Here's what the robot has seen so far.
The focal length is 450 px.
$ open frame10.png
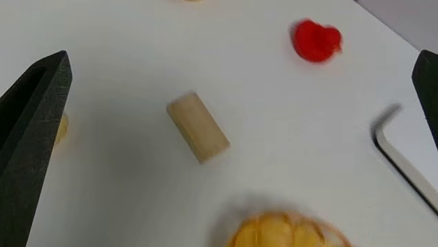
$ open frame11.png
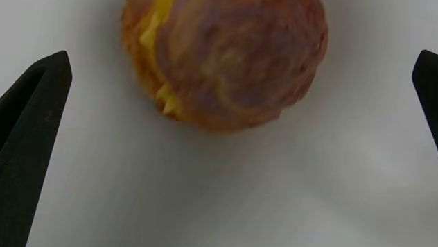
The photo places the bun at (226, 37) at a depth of 14.3 cm.
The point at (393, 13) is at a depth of 21.6 cm.
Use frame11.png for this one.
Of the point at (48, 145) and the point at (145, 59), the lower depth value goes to the point at (48, 145).
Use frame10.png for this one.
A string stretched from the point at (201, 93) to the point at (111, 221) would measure 14.7 cm.
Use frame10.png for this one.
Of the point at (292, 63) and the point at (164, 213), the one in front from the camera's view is the point at (164, 213).
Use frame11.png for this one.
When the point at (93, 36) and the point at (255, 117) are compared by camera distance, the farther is the point at (93, 36).
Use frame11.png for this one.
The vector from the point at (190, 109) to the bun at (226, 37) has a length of 2.8 cm.
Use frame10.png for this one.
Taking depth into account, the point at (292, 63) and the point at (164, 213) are 21.2 cm apart.
